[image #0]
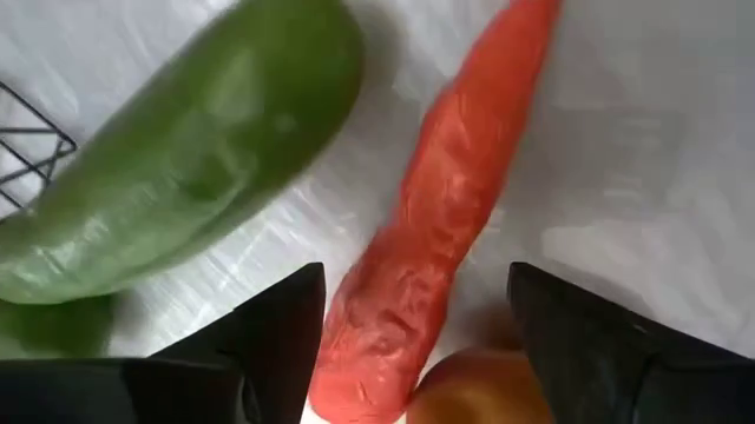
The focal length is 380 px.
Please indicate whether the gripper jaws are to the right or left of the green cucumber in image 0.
right
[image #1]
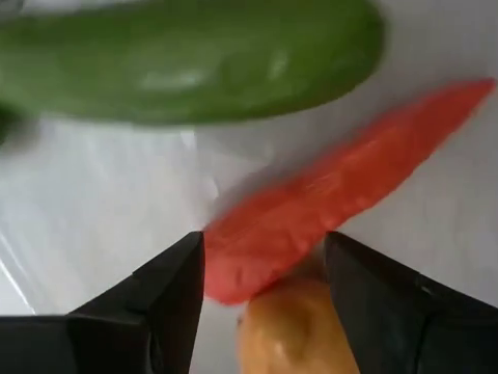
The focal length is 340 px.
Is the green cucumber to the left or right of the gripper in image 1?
left
